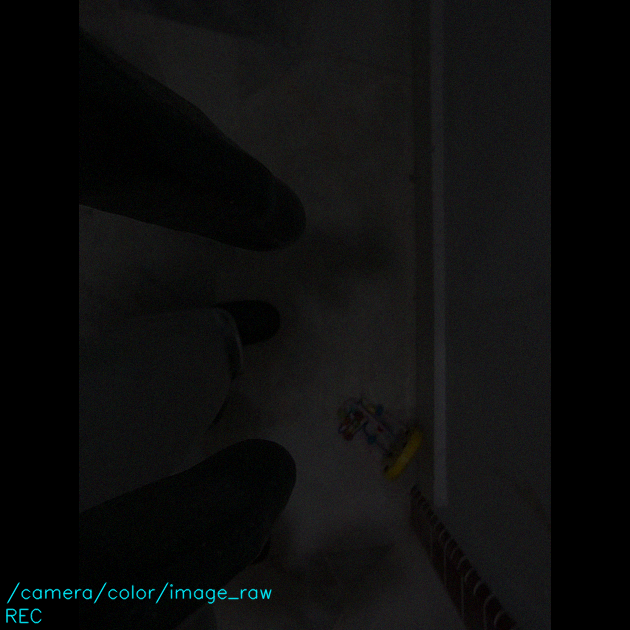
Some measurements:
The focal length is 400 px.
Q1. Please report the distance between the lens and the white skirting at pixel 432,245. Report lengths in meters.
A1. 0.588 m.

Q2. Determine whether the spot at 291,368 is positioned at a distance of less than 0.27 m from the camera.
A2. No.

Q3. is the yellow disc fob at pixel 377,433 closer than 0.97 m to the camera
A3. Yes.

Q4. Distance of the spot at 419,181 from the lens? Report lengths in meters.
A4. 0.638 m.

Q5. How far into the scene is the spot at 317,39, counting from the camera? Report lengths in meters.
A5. 0.662 m.

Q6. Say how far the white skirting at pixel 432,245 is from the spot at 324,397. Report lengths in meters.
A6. 0.291 m.

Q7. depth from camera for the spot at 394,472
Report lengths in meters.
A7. 0.567 m.

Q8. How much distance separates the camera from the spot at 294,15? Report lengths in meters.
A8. 0.661 m.

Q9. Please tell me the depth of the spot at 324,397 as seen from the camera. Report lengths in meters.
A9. 0.653 m.

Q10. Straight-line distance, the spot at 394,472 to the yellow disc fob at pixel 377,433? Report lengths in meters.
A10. 0.088 m.

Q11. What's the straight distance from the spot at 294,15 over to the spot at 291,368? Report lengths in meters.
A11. 0.589 m.

